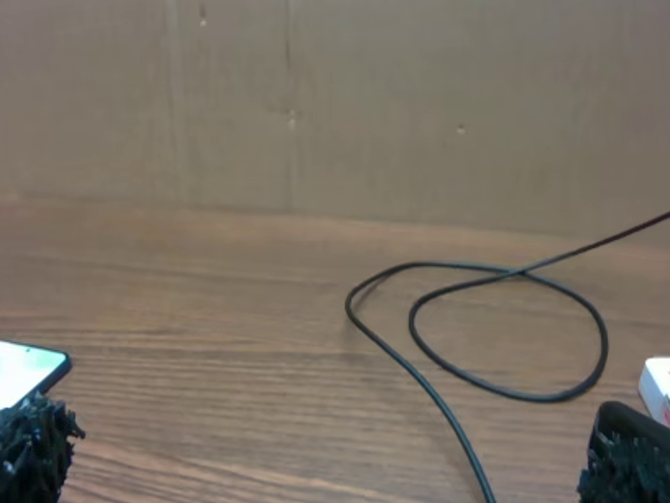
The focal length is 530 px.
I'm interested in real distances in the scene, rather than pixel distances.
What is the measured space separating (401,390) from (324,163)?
322 millimetres

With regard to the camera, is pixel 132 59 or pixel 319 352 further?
pixel 132 59

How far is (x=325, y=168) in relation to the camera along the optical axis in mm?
624

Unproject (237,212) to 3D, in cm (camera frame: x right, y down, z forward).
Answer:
(-12.0, -4.8, 65.6)

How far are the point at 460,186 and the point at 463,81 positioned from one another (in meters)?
0.116

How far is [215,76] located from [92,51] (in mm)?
156

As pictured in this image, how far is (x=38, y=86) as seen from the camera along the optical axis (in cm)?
65.1

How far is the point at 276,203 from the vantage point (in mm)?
655

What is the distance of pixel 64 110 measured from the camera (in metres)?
0.658

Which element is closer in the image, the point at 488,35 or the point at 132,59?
the point at 488,35

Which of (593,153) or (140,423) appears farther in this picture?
(593,153)

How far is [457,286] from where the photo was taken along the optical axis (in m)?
0.499

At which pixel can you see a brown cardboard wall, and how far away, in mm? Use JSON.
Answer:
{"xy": [307, 69], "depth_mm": 581}

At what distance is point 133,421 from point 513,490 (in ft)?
0.776

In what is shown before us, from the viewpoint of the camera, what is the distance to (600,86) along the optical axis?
532 mm

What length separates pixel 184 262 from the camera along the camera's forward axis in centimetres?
54.6

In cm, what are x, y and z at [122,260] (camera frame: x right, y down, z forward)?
(-21.8, 0.9, 54.5)

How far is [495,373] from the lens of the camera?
1.289 feet
